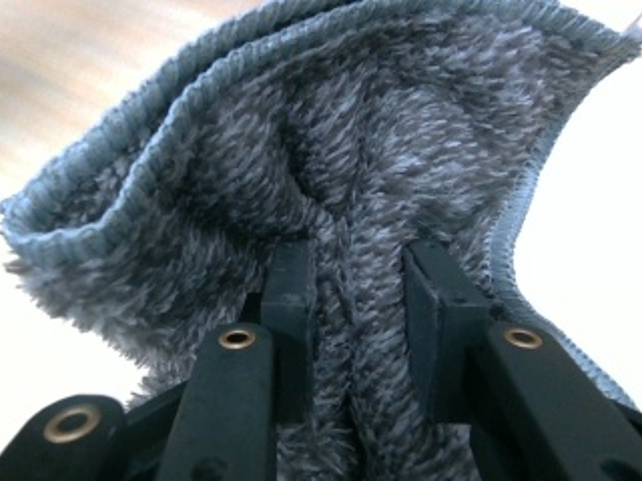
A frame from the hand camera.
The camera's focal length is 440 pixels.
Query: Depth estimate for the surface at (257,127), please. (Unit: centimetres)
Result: The depth is 8.3 centimetres.
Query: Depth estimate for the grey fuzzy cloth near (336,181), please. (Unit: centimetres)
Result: The depth is 10.3 centimetres.
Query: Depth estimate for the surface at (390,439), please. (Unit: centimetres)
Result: The depth is 9.5 centimetres.
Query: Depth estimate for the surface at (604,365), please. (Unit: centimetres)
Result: The depth is 14.8 centimetres.
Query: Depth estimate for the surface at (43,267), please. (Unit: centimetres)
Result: The depth is 6.6 centimetres.
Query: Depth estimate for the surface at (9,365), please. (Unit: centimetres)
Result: The depth is 15.6 centimetres.
